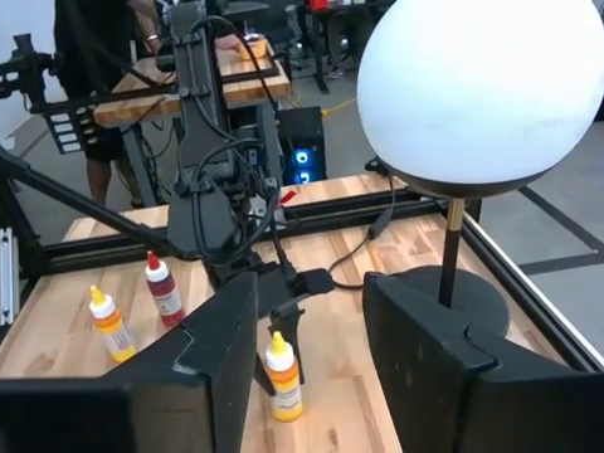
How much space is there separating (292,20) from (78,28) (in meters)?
2.93

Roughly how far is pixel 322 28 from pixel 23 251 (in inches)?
157.11

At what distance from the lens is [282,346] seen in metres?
0.40

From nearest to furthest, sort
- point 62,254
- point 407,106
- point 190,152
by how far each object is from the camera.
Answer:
point 407,106, point 190,152, point 62,254

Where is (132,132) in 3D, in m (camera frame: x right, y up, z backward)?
(-0.701, 0.388, -1.646)

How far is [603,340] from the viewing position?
4.916 ft

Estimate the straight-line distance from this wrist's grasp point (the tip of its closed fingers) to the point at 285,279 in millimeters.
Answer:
288

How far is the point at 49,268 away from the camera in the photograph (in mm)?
701

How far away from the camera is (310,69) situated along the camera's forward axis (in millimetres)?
4637

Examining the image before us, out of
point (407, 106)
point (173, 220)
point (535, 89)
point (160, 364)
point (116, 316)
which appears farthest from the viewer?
point (116, 316)

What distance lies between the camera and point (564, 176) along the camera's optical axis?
243.4 centimetres

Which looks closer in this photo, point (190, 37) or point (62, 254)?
point (190, 37)

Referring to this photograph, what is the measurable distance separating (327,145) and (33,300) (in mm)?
2596

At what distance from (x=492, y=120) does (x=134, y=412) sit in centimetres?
32.3

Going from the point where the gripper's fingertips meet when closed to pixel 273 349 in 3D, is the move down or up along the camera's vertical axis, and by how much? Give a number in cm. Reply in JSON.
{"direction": "down", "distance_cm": 10.1}

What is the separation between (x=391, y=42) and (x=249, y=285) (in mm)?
308

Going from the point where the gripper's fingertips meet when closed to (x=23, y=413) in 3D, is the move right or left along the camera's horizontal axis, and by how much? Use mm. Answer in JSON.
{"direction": "left", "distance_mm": 28}

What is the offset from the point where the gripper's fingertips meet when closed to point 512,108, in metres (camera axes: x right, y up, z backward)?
(0.146, 0.102, -0.188)

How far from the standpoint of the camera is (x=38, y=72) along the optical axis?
156.8 cm

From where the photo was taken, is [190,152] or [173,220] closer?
[173,220]

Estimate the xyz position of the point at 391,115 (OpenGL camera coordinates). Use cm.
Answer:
(7.4, 9.3, -34.5)

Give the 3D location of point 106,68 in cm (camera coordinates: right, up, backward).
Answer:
(-82.9, 66.9, -167.1)

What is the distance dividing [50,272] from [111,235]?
0.12 metres

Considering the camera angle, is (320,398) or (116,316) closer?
(320,398)

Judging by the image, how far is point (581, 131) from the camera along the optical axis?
0.33m

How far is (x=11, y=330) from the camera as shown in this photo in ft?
1.96

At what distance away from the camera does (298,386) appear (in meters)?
0.43
